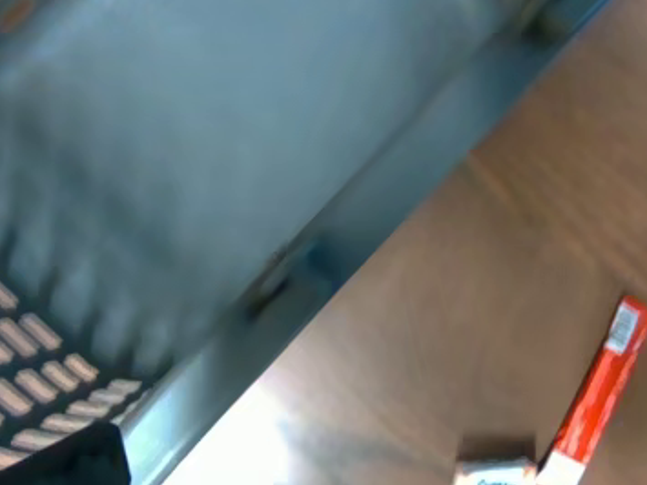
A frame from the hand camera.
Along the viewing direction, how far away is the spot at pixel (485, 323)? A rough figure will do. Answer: 0.42 m
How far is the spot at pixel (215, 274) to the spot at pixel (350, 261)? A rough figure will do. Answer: 0.28 m
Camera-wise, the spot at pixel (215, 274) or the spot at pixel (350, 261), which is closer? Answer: the spot at pixel (350, 261)
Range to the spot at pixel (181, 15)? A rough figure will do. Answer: 0.44 m
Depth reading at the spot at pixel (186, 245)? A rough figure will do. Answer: 0.43 m
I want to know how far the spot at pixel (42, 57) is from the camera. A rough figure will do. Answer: 0.44 m
